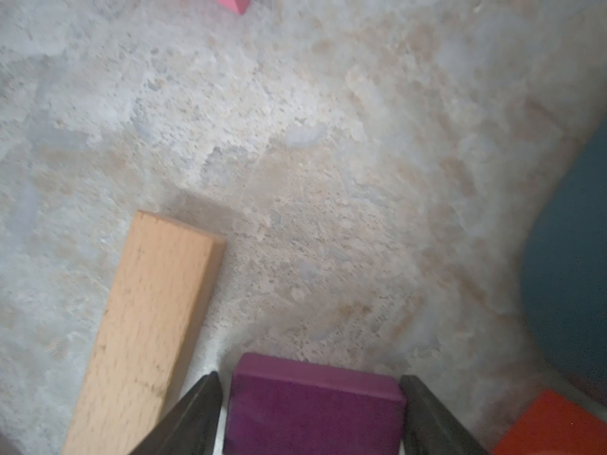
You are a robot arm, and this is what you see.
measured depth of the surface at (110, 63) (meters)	0.103
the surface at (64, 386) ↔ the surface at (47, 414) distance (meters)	0.013
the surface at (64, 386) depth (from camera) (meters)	0.103
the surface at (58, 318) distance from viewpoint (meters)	0.103
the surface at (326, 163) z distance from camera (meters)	0.098
